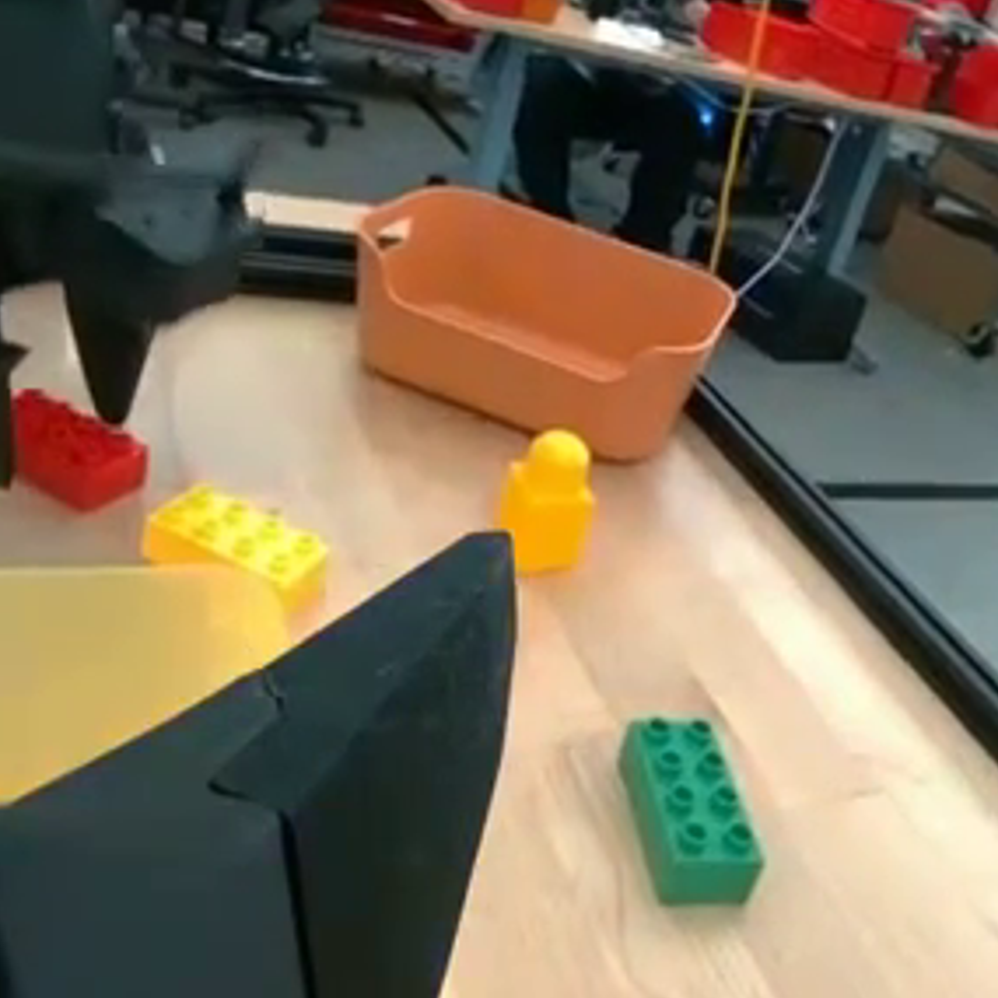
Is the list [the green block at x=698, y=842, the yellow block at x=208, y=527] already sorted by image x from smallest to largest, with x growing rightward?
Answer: No.
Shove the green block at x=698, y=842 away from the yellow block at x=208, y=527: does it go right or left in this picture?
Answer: Right.
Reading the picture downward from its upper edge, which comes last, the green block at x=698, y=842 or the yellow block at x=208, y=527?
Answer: The green block.
